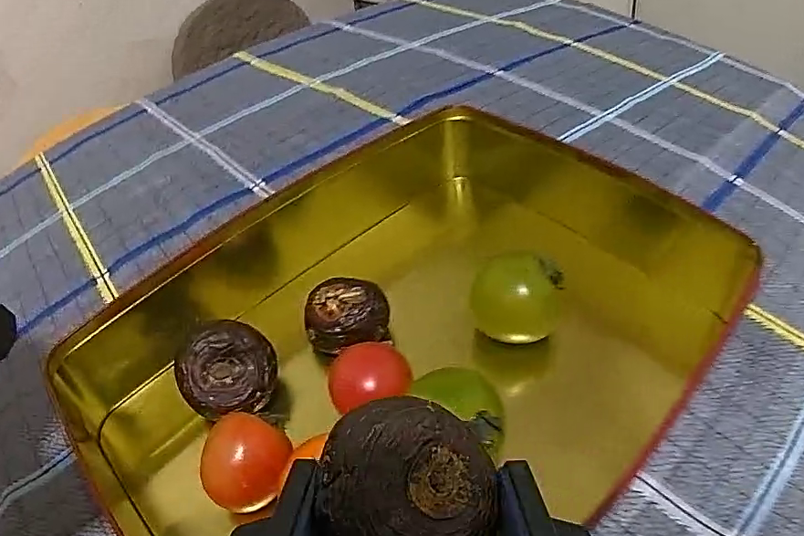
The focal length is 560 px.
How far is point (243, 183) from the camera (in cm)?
32.9
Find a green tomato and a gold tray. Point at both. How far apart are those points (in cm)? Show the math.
Green tomato: pixel (516, 287), depth ≈ 20.9 cm
Gold tray: pixel (455, 188), depth ≈ 29.8 cm
Gap in the image plane ≈ 6.3 cm
Depth gap = 29.8 − 20.9 = 8.9 cm
Total distance = √(gap in the image plane² + depth gap²) = √(6.3² + 8.9²) = 10.9 cm
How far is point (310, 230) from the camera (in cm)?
25.4
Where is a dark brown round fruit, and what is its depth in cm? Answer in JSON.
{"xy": [410, 488], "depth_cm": 9.9}
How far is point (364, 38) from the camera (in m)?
0.483
